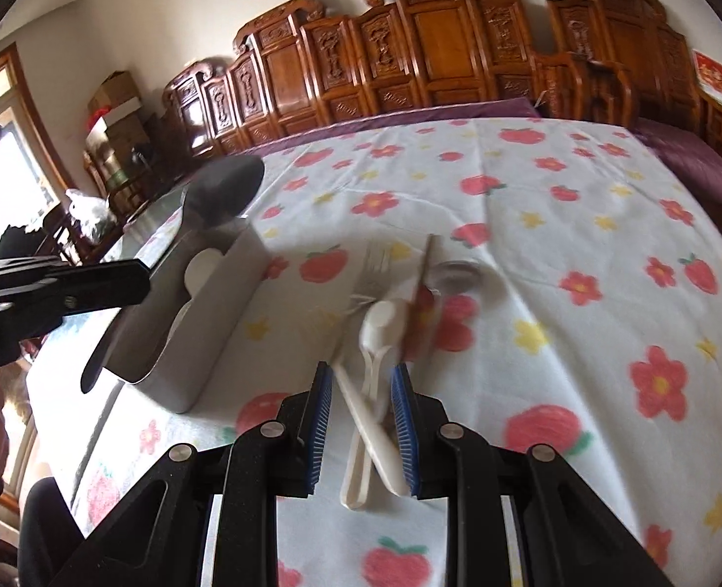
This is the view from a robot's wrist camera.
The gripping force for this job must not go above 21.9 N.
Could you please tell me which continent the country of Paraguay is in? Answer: South America
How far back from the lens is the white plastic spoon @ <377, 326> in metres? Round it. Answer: 0.19 m
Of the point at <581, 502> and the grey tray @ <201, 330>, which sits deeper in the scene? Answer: the grey tray @ <201, 330>
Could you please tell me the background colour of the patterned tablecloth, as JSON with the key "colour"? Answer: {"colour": "white"}
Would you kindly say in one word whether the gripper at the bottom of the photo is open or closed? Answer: Open
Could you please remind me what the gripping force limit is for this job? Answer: The gripping force limit is 21.9 N.
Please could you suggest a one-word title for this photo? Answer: Cutlery
